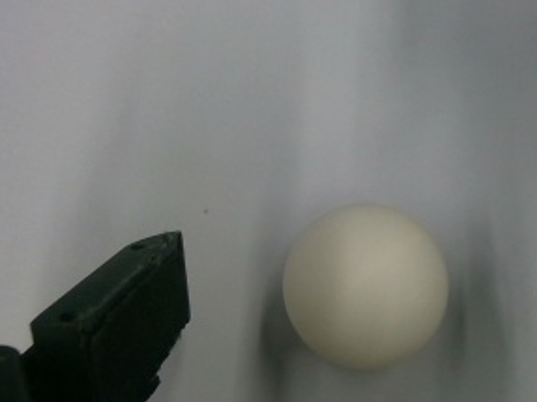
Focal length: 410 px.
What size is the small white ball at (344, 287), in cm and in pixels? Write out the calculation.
Actual size ≈ 3.9 cm
Endpoints: (283, 287), (448, 287)
Apparent size = 448 - 283 = 165 px
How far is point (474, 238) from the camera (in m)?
0.127
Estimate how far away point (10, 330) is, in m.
0.136
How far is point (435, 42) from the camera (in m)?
0.144
